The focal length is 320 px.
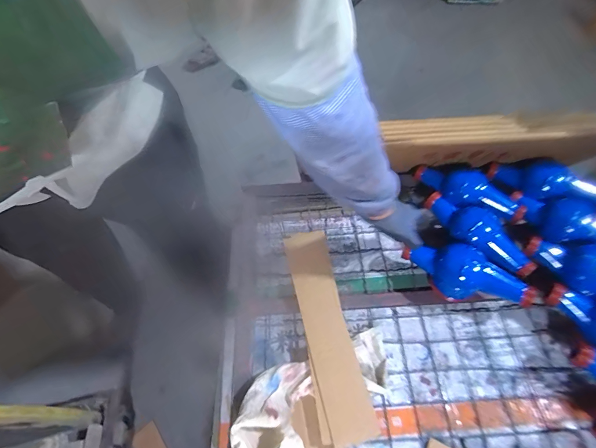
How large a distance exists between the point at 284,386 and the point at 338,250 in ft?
0.95

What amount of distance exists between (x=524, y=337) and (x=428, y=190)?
1.083 ft

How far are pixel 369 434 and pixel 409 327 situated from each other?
0.655 ft

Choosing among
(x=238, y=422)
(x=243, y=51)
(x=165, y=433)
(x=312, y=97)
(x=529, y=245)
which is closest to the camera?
(x=243, y=51)

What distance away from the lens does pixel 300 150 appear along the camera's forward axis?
342 mm

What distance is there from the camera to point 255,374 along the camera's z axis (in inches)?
22.05

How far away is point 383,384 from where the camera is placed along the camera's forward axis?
52.6 cm

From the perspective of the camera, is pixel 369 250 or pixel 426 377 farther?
pixel 369 250

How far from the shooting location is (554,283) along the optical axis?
0.55m

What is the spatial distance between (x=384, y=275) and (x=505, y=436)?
0.31 metres

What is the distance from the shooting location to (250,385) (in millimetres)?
528

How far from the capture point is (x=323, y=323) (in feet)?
1.87

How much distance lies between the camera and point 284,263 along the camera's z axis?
0.69 m

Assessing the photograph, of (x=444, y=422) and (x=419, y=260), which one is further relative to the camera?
(x=419, y=260)

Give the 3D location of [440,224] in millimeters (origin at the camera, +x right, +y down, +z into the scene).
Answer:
(303, 1, 688)

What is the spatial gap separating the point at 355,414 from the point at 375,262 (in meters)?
0.29

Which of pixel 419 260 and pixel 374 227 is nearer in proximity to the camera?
pixel 419 260

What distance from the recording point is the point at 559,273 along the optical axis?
0.58 meters

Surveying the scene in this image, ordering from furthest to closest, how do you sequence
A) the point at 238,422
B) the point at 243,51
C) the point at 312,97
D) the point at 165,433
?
the point at 165,433, the point at 238,422, the point at 312,97, the point at 243,51

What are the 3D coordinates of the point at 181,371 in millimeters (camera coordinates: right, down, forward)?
(-342, 433, 955)

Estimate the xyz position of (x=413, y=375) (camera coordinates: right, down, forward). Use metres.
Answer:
(0.198, 0.259, 0.555)

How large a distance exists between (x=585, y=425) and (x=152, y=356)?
1.01 metres

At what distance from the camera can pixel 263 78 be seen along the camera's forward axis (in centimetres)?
24.1
